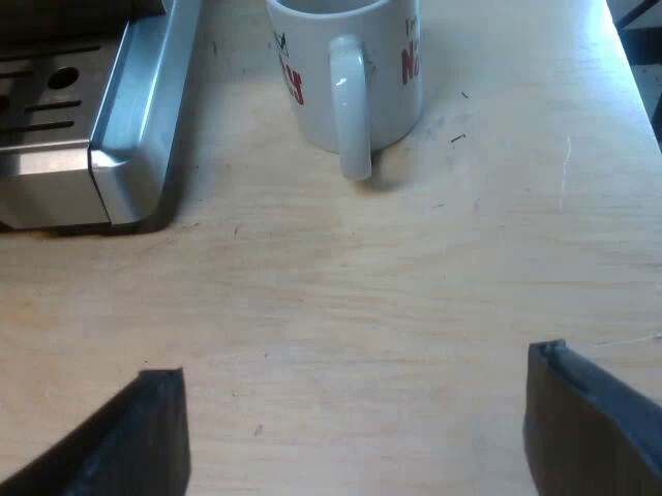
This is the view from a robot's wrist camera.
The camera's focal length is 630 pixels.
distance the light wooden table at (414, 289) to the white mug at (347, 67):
0.114 m
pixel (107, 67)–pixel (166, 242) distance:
0.104 m
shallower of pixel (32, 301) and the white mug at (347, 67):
The white mug at (347, 67)
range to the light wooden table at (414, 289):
0.320 m
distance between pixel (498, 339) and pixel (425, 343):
0.034 m
